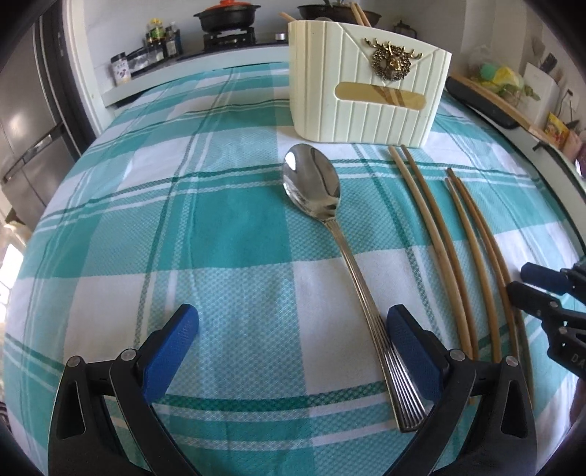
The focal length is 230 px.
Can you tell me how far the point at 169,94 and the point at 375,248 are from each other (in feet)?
1.755

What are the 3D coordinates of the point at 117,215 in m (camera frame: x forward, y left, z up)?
(0.161, 0.158, 0.025)

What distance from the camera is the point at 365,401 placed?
8.6cm

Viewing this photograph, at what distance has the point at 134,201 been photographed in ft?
0.557

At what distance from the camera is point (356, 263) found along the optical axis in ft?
0.433

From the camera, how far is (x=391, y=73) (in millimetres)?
144

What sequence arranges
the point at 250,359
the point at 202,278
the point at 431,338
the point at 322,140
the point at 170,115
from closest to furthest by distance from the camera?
the point at 431,338 < the point at 250,359 < the point at 202,278 < the point at 322,140 < the point at 170,115

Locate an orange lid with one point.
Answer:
(226, 4)

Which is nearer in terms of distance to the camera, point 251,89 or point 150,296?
point 150,296

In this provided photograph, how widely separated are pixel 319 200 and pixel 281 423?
0.136 metres

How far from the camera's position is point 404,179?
0.180 metres

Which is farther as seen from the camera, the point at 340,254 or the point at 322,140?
the point at 322,140

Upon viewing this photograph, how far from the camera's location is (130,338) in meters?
0.102

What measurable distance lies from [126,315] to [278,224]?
0.391 feet

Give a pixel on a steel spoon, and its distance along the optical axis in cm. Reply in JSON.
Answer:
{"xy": [313, 186], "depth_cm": 15.4}

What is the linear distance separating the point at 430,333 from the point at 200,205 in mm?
168

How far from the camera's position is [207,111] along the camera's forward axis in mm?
276

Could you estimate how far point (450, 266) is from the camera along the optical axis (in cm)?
12.4

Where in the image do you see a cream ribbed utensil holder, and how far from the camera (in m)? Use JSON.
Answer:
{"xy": [366, 84], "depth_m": 0.159}

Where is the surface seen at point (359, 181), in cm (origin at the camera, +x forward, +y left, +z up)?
(17.5, -5.5, 5.0)
